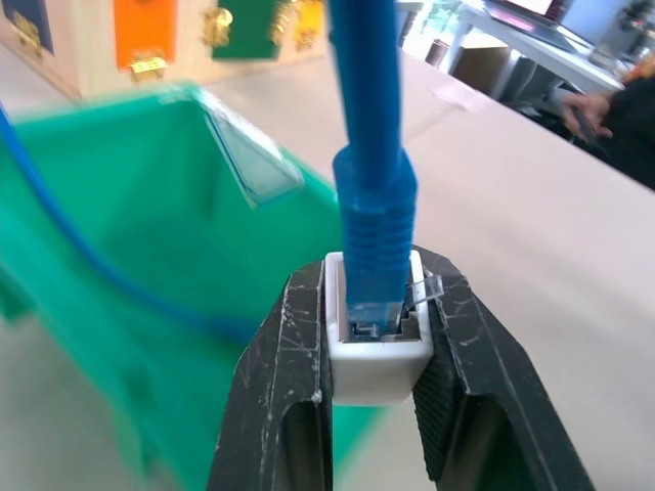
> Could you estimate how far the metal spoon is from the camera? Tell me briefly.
I can't tell, because I don't see any metal spoon.
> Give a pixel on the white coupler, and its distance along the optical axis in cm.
column 377, row 359, 6.9 cm
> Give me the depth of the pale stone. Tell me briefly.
I can't spot any pale stone.
